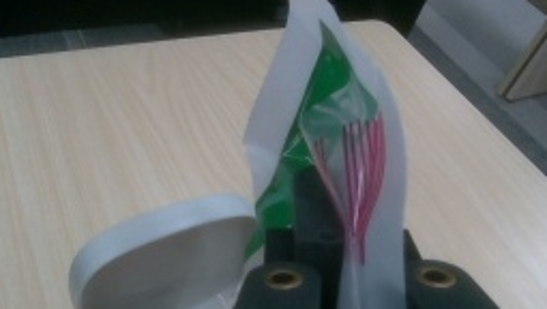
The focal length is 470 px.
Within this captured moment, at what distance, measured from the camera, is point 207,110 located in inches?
17.86

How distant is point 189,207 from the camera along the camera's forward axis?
15.9 centimetres

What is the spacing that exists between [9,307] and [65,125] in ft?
0.54

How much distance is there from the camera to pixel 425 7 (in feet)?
6.79

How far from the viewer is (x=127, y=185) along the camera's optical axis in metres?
0.38

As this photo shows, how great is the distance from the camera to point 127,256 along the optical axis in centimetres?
14.9

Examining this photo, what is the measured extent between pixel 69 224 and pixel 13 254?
0.04 meters

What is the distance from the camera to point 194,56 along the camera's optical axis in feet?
1.65

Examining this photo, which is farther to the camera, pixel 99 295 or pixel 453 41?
pixel 453 41

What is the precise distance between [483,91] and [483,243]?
58.08 inches

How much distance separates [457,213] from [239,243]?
30.6 cm

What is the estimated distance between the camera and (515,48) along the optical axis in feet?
6.51

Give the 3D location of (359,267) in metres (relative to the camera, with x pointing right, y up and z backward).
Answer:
(0.014, -0.018, -0.074)

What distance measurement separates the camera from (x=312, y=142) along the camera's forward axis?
0.10 metres

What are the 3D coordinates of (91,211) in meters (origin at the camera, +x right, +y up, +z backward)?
(-0.138, -0.043, -0.355)

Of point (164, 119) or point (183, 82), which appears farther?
point (183, 82)

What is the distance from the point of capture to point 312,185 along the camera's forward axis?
0.09 m

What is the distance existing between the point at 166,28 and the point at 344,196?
41.86 inches

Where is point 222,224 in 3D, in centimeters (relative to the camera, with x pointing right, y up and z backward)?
(-1.8, -2.5, -16.4)

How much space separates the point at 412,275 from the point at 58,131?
0.39 metres

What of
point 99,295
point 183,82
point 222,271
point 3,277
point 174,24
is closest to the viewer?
point 99,295

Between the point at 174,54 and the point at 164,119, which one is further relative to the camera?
the point at 174,54

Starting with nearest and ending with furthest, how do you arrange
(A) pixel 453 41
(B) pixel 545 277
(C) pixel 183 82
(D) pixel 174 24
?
(B) pixel 545 277 → (C) pixel 183 82 → (D) pixel 174 24 → (A) pixel 453 41
